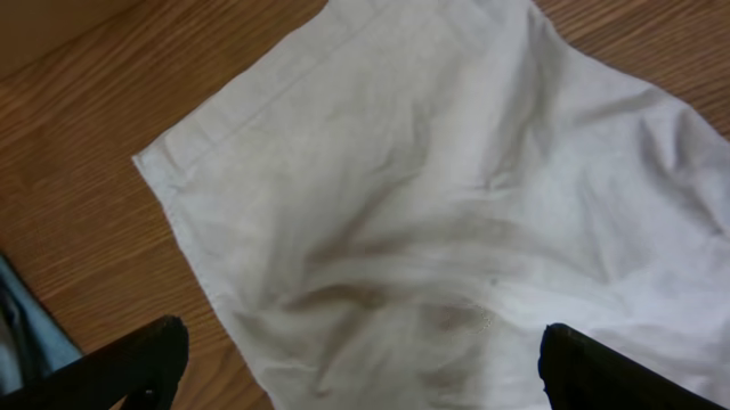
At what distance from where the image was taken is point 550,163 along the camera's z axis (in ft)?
0.779

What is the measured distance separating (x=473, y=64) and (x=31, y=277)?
366mm

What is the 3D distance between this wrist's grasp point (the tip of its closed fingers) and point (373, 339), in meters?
0.171

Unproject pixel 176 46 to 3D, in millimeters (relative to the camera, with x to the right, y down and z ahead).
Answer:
(-137, -116, 265)

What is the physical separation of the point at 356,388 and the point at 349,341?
3.4cm

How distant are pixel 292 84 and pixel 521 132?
0.157m

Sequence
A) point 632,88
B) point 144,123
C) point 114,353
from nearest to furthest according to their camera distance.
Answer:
point 114,353 → point 632,88 → point 144,123

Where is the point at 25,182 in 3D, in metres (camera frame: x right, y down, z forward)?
(-0.264, -0.018, 0.284)

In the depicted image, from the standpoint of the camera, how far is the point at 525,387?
9.62 inches

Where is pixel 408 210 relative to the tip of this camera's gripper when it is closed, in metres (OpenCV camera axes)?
(0.029, -0.031, 0.154)

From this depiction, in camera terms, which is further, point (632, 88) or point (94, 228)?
point (94, 228)

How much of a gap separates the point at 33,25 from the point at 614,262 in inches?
16.25

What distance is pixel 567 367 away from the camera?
83 millimetres

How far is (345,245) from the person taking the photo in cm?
25.6

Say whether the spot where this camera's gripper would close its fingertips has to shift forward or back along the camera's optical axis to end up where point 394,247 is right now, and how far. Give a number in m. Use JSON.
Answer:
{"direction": "forward", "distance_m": 0.156}

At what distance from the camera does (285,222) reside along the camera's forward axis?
0.260 metres

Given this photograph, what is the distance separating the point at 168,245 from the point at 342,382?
16.1 centimetres

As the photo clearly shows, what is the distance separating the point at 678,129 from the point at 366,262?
21.3 centimetres

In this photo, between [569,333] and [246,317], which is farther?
[246,317]

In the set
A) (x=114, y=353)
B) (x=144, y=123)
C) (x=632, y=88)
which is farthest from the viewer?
(x=144, y=123)

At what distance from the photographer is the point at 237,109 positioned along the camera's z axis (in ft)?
0.857

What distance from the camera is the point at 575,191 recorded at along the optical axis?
0.775 feet

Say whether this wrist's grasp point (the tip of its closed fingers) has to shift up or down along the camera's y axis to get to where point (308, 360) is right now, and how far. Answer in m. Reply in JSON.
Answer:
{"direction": "down", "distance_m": 0.075}

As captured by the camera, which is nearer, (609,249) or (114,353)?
(114,353)

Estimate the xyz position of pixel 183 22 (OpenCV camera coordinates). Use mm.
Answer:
(-132, -133, 264)

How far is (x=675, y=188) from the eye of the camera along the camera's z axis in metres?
0.229

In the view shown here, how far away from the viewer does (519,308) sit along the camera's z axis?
0.797 ft
